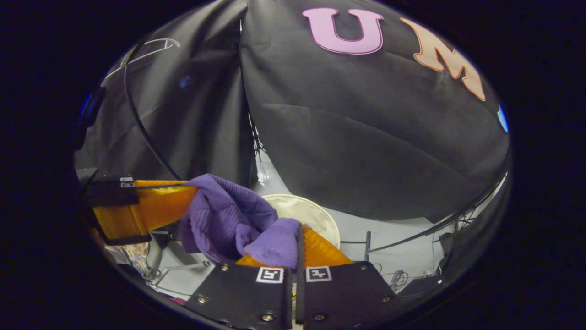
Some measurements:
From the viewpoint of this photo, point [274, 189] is 100.9 centimeters away.
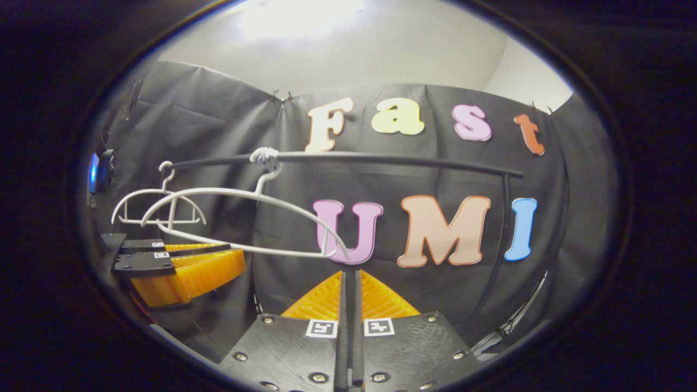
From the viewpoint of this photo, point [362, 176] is 68.2 centimeters away.
